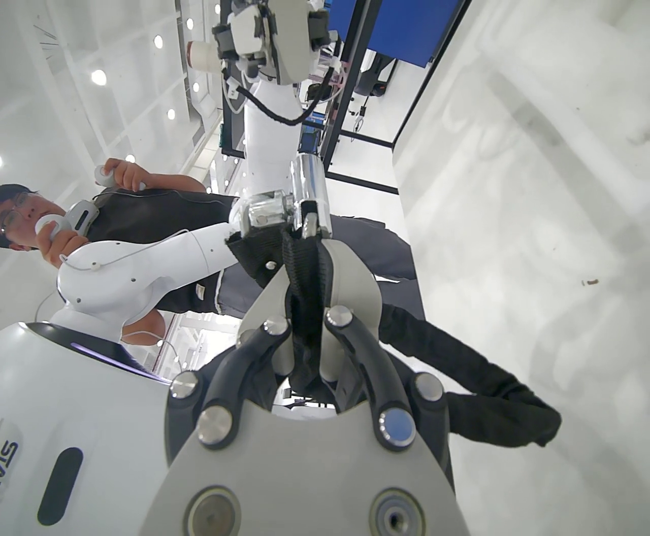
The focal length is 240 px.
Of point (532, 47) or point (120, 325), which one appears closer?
point (532, 47)

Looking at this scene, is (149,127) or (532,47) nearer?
(532,47)

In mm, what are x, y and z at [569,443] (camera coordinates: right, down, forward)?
(195, 146, 165)

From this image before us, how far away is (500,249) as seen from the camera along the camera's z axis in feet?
0.883

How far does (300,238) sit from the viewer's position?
10.9 cm

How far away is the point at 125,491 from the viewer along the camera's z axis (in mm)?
226

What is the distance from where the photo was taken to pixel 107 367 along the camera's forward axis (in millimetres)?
278

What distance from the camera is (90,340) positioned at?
305mm

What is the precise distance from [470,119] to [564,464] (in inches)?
16.23

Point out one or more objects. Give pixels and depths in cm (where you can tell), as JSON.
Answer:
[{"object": "lock", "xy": [311, 190], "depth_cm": 12.1}, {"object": "black sheathed cable", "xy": [472, 376]}]

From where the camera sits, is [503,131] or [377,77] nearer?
[503,131]

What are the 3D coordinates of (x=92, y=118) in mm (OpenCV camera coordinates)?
(-3179, -1944, 3159)

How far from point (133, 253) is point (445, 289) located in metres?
0.475

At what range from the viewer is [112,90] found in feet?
10.954

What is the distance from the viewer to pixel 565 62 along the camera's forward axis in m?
0.184

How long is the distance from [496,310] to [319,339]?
0.810 feet

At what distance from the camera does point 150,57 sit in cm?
371.1

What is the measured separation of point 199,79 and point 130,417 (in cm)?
611.4
